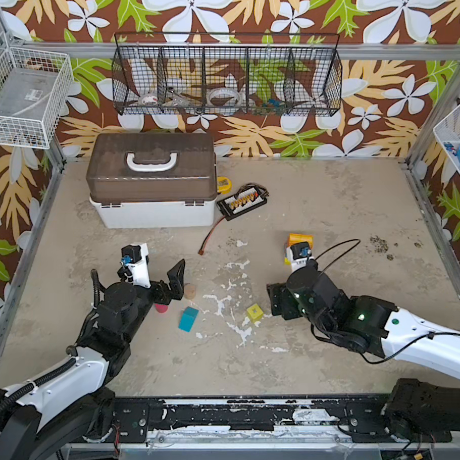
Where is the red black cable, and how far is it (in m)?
(202, 250), 1.010 m
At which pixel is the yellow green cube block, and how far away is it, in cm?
(254, 312), 87.7 cm
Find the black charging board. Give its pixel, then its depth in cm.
(250, 196), 110.9 cm
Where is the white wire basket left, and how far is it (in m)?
(17, 98), 0.870 m
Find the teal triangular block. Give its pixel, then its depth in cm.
(187, 317), 88.3 cm
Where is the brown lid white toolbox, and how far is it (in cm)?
(156, 180), 89.0 cm
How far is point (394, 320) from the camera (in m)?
0.551
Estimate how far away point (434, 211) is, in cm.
115.7
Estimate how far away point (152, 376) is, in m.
0.815
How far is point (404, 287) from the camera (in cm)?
94.4
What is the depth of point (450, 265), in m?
1.011
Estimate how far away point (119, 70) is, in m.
0.979
